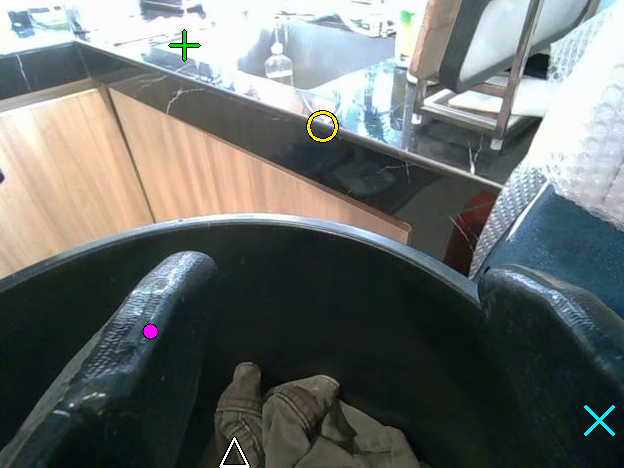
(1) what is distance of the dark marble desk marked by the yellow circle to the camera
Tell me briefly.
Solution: It's roughly 547 mm from the lens.
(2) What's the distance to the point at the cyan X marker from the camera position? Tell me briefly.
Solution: The camera is 61 mm from the point at the cyan X marker.
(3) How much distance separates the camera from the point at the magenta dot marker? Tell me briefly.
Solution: Its depth is about 64 mm.
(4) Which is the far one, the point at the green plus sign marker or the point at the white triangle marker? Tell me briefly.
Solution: The point at the green plus sign marker.
